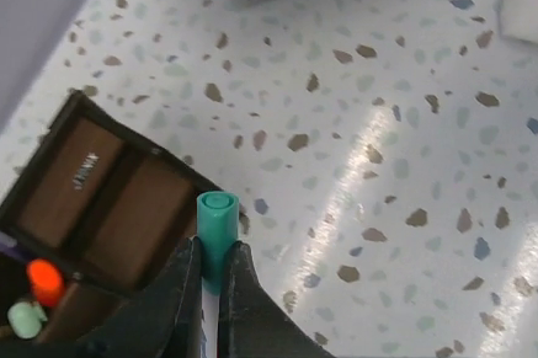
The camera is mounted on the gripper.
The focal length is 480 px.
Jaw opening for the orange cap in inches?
~0.8 inches
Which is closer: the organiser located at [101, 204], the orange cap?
the orange cap
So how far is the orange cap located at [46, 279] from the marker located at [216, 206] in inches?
~9.1 inches
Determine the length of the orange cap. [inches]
~1.3 inches
